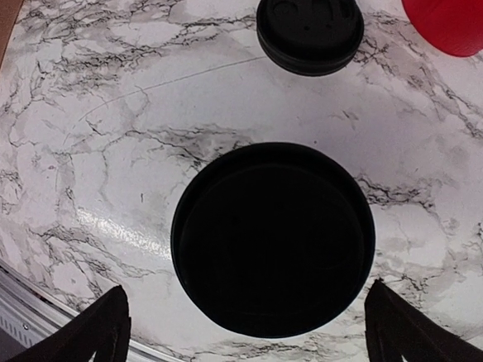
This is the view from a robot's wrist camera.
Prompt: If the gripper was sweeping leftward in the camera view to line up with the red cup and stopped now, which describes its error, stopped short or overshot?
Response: Overshot.

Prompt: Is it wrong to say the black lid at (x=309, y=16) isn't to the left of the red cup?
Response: Yes.

